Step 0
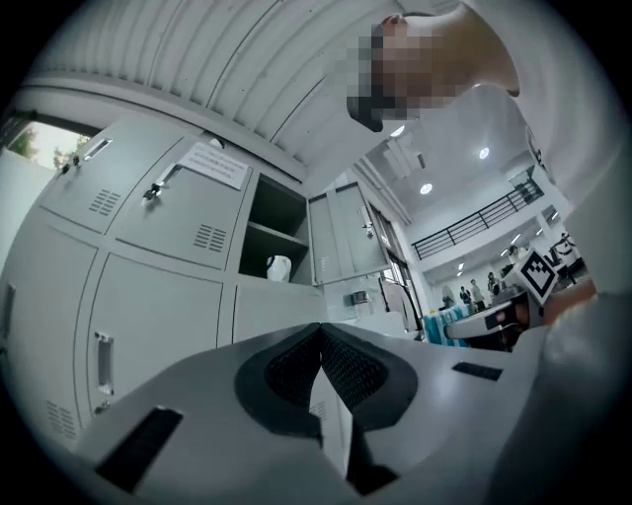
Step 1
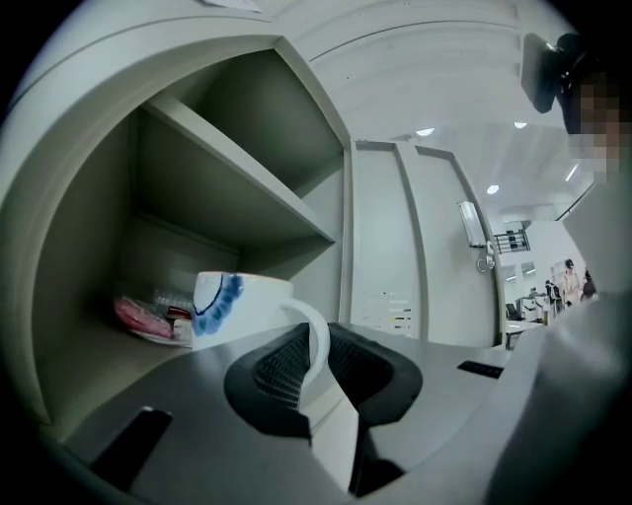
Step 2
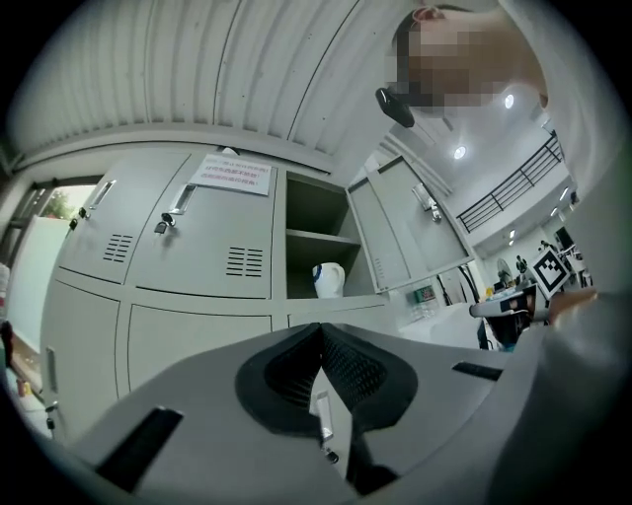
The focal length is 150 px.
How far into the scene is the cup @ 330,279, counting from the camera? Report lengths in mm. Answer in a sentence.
The cup @ 330,279 sits about 365 mm away.
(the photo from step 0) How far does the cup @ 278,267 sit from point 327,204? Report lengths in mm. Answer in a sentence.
They're about 355 mm apart.
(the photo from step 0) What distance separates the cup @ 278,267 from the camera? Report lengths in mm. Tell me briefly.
Estimated at 442 mm.
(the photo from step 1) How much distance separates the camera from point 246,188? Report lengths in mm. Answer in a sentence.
It's about 145 mm away.
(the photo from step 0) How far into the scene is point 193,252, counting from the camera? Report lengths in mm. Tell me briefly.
Estimated at 273 mm.
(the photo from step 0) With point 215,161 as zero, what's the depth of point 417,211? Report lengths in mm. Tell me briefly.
Roughly 5063 mm farther from the camera.
